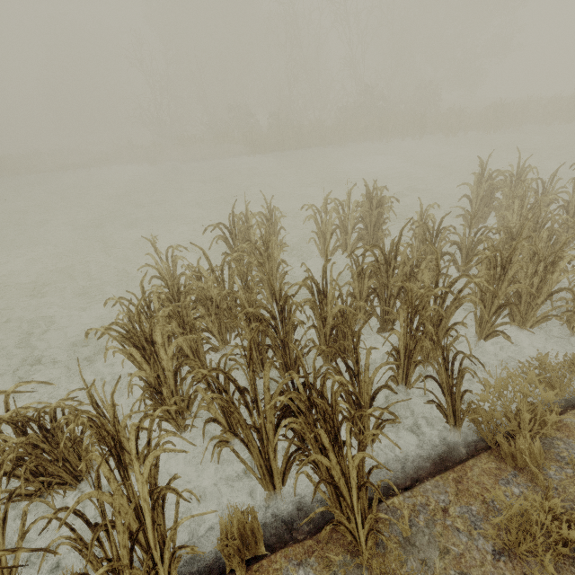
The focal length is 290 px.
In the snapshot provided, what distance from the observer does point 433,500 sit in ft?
8.59

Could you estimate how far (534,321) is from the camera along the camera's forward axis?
4285mm

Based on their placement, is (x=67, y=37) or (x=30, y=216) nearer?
(x=30, y=216)

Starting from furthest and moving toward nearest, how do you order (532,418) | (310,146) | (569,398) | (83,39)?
(83,39), (310,146), (569,398), (532,418)

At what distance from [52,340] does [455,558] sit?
24.1 ft

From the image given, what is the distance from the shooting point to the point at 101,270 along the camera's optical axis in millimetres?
8594

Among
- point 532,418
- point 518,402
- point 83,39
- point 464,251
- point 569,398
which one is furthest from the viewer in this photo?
point 83,39

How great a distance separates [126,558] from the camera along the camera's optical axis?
6.89ft

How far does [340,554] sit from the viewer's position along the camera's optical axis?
230cm

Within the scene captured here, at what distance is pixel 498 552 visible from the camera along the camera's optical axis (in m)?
2.21

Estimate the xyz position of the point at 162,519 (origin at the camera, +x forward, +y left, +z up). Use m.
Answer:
(2.35, 1.02, -1.90)

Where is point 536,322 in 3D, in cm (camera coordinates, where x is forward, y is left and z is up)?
(427, -370, -53)

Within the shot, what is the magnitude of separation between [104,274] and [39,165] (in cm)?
2870

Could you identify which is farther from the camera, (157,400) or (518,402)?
(157,400)

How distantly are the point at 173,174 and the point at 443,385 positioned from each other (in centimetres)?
2144

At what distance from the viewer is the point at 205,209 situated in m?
12.6

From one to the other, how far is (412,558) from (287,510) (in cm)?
116

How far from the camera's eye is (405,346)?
3467 mm

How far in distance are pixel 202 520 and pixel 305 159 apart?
20.3 m

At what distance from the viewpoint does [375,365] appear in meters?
4.42

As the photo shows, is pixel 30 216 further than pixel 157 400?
Yes

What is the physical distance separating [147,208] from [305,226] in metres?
8.43
